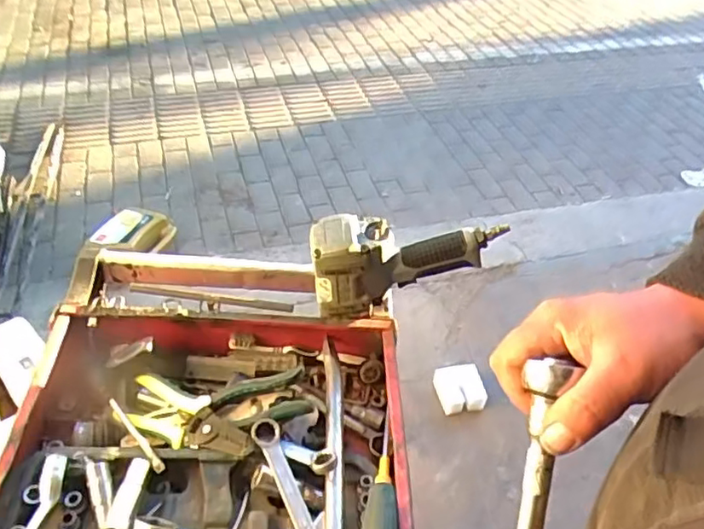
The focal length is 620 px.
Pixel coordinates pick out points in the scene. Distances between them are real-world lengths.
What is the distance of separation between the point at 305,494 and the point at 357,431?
0.353 feet

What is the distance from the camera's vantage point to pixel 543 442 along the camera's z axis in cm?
36.8

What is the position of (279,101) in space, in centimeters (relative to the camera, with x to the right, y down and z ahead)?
(-32.4, -72.9, 277.5)

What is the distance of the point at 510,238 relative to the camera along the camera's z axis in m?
2.132

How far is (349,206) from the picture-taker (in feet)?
7.691

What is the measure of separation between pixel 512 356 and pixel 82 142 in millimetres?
2381

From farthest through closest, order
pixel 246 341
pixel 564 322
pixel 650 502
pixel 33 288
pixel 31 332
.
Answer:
pixel 33 288, pixel 31 332, pixel 246 341, pixel 564 322, pixel 650 502

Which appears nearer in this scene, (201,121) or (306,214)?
(306,214)

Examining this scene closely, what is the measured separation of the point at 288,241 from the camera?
2.124 metres

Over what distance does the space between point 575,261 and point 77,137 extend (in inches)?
75.36

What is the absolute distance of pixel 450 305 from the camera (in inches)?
71.02

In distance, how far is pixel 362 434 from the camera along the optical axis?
0.683 metres

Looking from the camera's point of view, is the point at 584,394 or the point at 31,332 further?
the point at 31,332

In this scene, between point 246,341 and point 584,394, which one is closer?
point 584,394

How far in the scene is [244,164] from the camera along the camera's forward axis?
2402 millimetres

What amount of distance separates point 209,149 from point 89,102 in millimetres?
636

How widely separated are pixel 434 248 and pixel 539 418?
33.8 centimetres

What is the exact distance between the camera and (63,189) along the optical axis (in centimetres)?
222.6

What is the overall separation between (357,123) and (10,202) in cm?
140.1

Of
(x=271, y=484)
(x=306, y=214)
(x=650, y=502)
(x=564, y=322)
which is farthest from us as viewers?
(x=306, y=214)

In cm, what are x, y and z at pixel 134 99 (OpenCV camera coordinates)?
(-93.6, -70.8, 265.4)

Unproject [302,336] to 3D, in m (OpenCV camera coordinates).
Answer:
(-0.058, 0.086, 0.734)

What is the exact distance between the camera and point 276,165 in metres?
2.444
